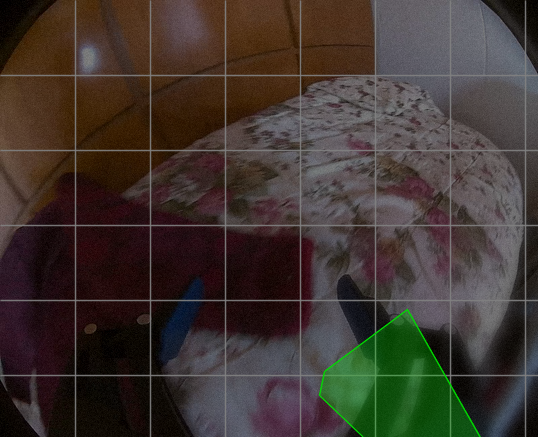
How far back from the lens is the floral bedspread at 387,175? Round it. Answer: 25 centimetres
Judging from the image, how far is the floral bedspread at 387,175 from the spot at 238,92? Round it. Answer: 37 centimetres
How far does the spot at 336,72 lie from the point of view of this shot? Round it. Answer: 49 centimetres
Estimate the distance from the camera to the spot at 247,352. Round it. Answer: 15 centimetres
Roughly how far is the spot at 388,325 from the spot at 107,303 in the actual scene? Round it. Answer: 26 centimetres
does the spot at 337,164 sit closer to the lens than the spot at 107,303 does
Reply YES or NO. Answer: NO
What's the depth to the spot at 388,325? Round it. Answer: 6 centimetres
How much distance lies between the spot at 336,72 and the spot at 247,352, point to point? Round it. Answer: 71 centimetres
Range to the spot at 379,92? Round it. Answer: 36 centimetres
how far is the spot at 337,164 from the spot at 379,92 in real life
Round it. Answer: 29 centimetres
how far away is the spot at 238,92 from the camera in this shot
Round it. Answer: 41 centimetres
